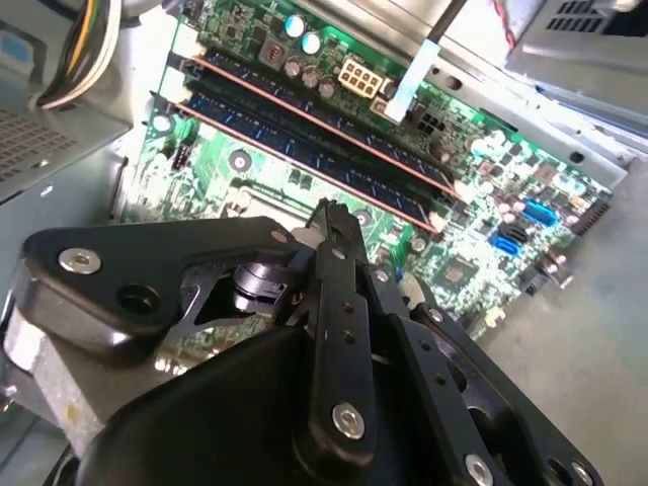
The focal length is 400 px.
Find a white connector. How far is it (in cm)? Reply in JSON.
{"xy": [356, 78], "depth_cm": 18.2}
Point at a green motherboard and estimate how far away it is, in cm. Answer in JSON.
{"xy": [228, 177], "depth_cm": 22.0}
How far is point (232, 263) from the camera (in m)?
0.095
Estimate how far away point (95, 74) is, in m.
0.186
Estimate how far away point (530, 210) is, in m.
0.223
